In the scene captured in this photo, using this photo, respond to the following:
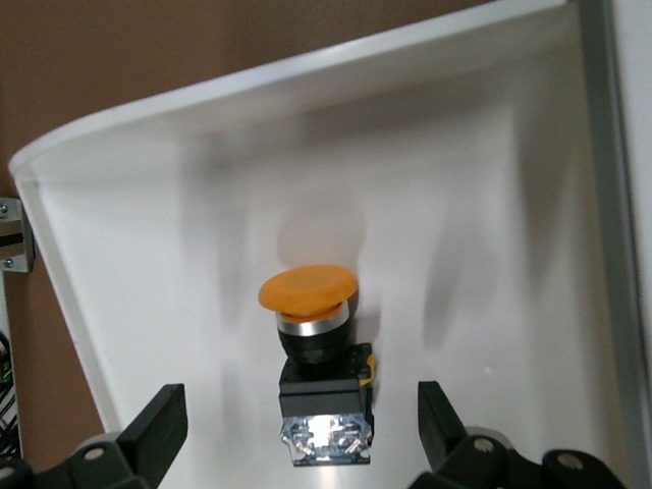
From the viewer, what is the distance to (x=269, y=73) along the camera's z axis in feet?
0.34

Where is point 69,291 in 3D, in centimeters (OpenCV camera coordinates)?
(-12.2, 2.2, 18.4)

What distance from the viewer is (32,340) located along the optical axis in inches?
17.31

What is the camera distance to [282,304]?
0.15 m

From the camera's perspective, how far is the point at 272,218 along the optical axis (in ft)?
0.57

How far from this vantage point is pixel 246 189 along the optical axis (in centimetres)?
17.2

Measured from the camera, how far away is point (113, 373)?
19.5 centimetres

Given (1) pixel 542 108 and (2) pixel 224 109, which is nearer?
(2) pixel 224 109

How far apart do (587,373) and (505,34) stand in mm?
145

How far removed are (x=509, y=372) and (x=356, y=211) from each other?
0.336 ft

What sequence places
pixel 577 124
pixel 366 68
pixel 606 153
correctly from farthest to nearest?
pixel 577 124, pixel 366 68, pixel 606 153

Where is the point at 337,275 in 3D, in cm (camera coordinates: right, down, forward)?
(0.4, 1.2, 16.0)

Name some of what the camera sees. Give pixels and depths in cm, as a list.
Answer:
- button (309, 335): 14.8 cm

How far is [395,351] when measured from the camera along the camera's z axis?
18.3 centimetres

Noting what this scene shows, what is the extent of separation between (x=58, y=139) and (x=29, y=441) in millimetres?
518

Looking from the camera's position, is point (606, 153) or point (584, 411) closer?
point (606, 153)

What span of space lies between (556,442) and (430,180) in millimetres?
137

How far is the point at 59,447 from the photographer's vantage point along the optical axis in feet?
1.52
